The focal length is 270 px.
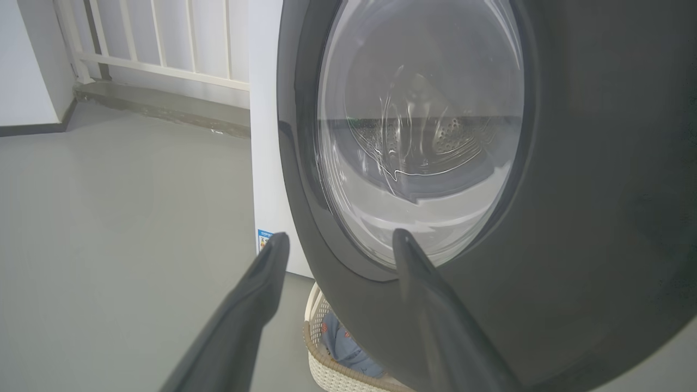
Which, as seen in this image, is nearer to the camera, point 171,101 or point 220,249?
point 220,249

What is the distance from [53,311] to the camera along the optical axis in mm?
514

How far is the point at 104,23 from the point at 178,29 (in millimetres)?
405

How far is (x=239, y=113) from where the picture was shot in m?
1.428

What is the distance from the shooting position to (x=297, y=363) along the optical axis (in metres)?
0.519

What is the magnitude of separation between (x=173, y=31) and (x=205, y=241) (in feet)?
3.816

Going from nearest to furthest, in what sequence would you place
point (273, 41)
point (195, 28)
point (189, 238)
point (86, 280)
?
point (273, 41)
point (86, 280)
point (189, 238)
point (195, 28)

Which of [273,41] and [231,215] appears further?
[231,215]

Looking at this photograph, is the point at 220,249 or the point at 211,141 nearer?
the point at 220,249

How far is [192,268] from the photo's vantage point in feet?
2.163

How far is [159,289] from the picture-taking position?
0.599 m

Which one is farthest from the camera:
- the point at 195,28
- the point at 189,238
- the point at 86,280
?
the point at 195,28

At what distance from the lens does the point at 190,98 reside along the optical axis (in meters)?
1.506

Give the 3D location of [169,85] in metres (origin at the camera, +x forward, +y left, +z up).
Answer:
(1.478, 1.014, 0.707)

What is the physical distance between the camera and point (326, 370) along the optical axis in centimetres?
40.8

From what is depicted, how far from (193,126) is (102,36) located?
0.643m

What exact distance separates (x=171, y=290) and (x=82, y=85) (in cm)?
159.0

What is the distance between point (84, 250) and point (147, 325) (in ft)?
1.019

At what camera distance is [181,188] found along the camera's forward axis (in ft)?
3.018

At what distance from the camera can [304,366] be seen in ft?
1.699

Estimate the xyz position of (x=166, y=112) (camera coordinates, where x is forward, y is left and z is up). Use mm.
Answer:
(1360, 944, 506)

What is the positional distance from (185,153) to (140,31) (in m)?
0.728

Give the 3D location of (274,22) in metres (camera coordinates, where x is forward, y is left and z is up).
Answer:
(0.380, 0.107, 0.274)
